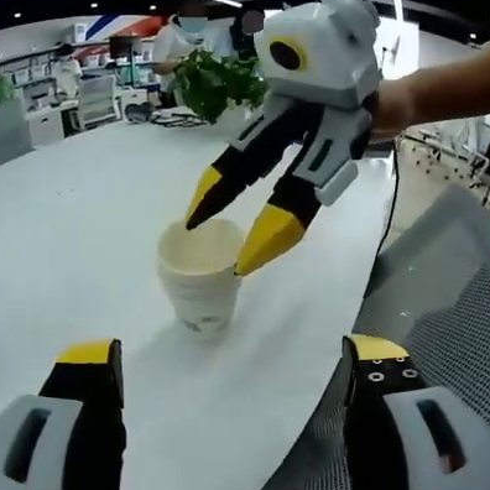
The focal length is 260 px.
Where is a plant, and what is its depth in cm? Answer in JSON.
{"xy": [212, 83], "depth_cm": 72.3}
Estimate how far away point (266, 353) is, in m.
0.238
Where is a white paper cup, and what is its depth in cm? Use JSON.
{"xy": [197, 259], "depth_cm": 23.2}
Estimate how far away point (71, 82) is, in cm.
307.9
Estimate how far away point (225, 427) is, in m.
0.172
